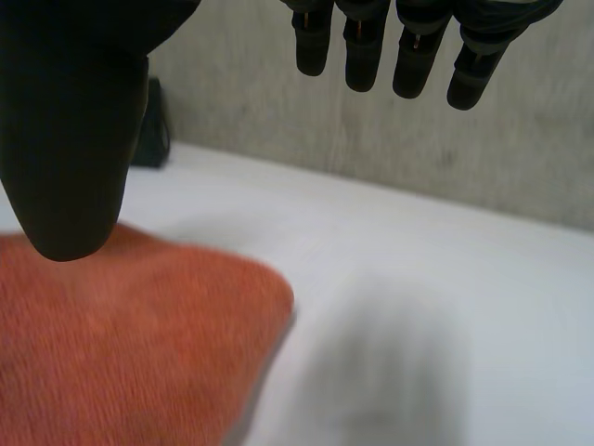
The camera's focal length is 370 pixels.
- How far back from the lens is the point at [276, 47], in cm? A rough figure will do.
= 70
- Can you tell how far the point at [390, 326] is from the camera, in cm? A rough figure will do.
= 29
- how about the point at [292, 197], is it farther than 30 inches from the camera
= No.
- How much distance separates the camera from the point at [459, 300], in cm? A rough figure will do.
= 34
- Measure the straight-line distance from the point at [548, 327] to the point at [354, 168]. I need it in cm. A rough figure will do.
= 45
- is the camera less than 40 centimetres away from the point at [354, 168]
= No.
